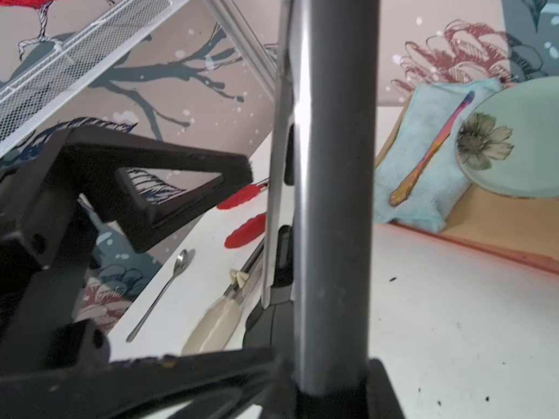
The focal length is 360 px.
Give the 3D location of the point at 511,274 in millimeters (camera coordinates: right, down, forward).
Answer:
(244, 63, 362)

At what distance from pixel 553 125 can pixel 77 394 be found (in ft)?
1.701

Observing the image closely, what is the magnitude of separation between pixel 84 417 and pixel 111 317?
77.7cm

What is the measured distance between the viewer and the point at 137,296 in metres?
0.827

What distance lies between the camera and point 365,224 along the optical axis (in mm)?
67

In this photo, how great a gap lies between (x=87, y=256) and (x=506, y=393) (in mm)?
340

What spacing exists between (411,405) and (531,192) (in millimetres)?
245

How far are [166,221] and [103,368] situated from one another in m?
0.110

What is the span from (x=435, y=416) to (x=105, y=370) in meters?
0.332

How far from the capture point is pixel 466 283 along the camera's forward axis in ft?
1.264

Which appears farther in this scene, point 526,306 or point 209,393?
point 526,306

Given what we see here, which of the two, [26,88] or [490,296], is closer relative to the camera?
[490,296]

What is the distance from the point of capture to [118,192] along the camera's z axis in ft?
0.621

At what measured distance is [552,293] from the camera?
0.330m

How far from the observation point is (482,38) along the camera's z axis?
0.491 metres

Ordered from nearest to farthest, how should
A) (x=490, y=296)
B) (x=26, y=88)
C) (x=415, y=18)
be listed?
(x=490, y=296), (x=415, y=18), (x=26, y=88)

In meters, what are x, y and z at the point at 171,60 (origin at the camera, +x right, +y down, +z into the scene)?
(-0.218, -0.289, 0.762)

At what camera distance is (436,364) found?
361 millimetres

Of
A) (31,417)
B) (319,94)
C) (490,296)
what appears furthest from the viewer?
(490,296)

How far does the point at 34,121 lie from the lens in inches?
24.17

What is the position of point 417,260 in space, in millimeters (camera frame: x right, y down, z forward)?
(171, 57, 436)

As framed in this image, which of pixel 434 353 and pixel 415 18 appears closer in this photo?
pixel 434 353

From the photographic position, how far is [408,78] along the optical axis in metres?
0.630
